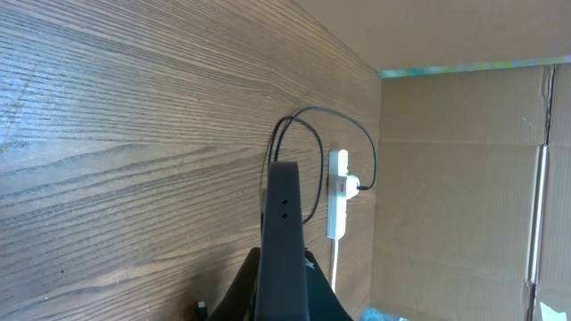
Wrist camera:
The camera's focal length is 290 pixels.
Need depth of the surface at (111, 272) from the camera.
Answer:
About 11 inches.
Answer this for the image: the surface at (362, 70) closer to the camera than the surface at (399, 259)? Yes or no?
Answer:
yes
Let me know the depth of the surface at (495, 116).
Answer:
32 inches or so.
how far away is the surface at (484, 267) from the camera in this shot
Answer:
The depth is 33 inches.
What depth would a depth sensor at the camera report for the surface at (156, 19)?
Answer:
Roughly 11 inches.
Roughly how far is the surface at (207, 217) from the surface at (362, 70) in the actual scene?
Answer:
Looks like 25 inches.
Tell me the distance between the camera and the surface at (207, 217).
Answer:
14 inches, roughly.
